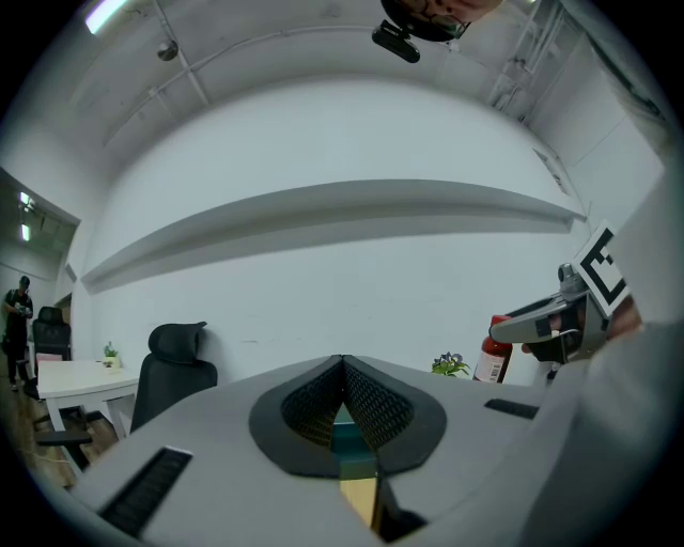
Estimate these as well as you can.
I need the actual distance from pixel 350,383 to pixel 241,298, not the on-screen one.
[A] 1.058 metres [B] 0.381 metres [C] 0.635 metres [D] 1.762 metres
[C] 0.635 metres

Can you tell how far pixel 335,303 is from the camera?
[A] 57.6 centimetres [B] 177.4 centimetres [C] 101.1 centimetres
[A] 57.6 centimetres

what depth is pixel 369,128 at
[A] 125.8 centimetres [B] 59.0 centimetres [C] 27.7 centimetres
[B] 59.0 centimetres

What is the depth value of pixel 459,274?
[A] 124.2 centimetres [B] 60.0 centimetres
[B] 60.0 centimetres

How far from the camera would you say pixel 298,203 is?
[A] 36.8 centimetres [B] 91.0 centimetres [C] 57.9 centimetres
[C] 57.9 centimetres

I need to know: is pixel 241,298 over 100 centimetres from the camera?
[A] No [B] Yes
[A] No

